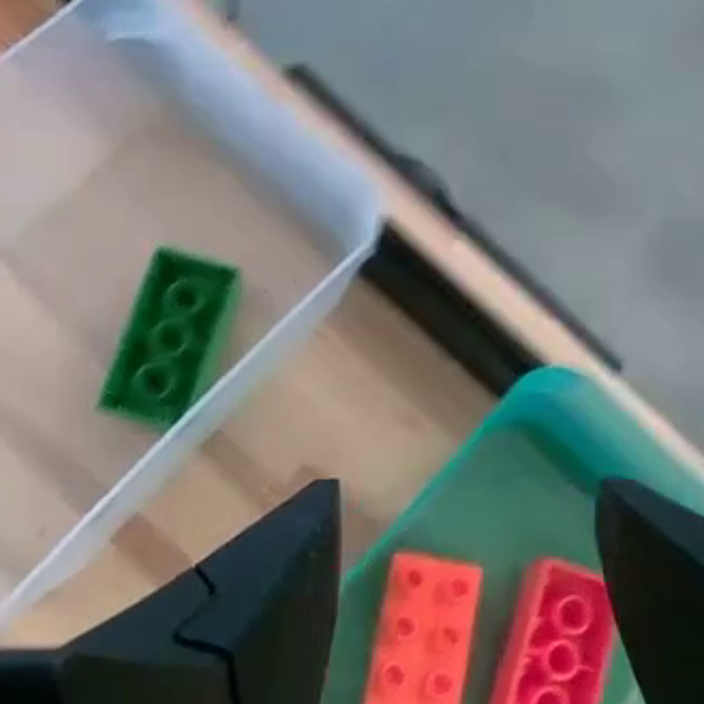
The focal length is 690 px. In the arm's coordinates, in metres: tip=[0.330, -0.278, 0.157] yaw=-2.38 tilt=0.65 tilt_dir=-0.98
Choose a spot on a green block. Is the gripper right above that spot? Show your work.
Green block: pixel (167, 332)
Going straight down, the gripper lands at: (384, 550)
Error right in the image ~ -0.082 m
Error up in the image ~ 0.075 m
Image right, in the arm's axes = (cos(yaw), sin(yaw)) = (cos(-2.38), sin(-2.38)) = (-0.724, -0.690)
Image up, in the arm's axes = (-sin(yaw), cos(yaw)) = (0.690, -0.724)
Move = error right * image right + error up * image up = -0.082 * (-0.724, -0.690) + 0.075 * (0.690, -0.724) = (0.111, 0.002) m
New position = tip + move = (0.330, -0.278) + (0.111, 0.002) = (0.441, -0.276) m
Distance to move = sqrt(0.111**2 + 0.002**2) = 0.111 m
Lined up (within 0.02 m)? 0.111 >= 0.02, so no
